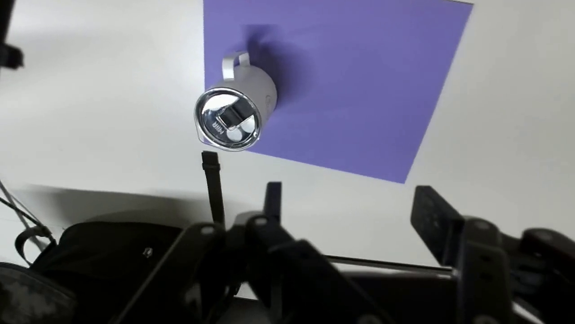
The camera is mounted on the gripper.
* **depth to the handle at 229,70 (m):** 0.389
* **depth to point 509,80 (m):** 0.421
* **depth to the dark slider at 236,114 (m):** 0.404
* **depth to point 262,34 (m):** 0.442
